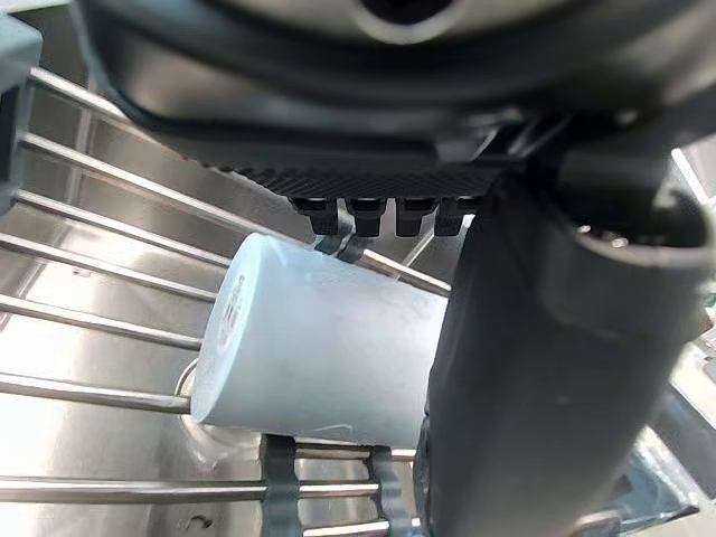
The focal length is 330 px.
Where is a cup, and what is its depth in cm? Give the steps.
Location: (323, 351)
Opposite edges: (300, 434), (336, 261)
Span in pixels = √((336 − 300)² + (434 − 261)²) = 177 px
Physical span ≈ 6.2 cm
Distance from the camera = focal length × physical span ÷ span in pixels = 330 × 6.2 ÷ 177 = 11.6 cm
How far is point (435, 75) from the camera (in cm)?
4.2
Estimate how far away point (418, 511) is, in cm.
8.8
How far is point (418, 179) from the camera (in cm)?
6.5
